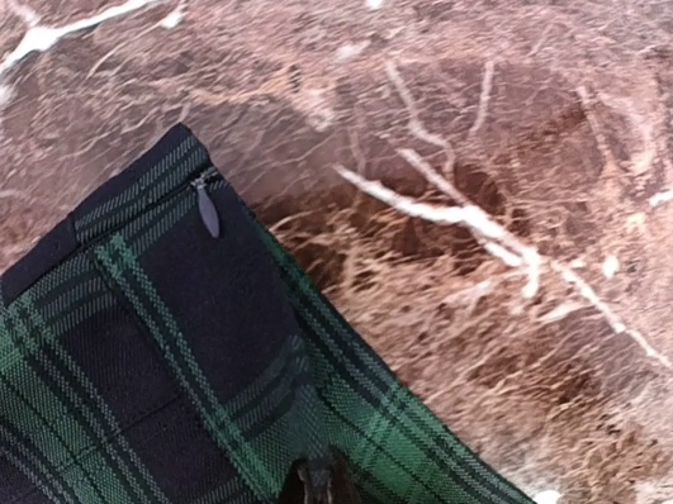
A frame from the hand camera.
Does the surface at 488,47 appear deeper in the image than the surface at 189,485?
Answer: Yes
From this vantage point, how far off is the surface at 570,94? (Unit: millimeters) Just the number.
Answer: 157
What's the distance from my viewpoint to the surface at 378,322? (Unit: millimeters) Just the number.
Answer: 135
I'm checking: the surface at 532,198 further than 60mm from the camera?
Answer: Yes
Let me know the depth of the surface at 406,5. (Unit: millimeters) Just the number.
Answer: 151
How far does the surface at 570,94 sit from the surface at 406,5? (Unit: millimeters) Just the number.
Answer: 78
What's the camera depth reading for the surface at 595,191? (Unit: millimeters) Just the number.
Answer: 153
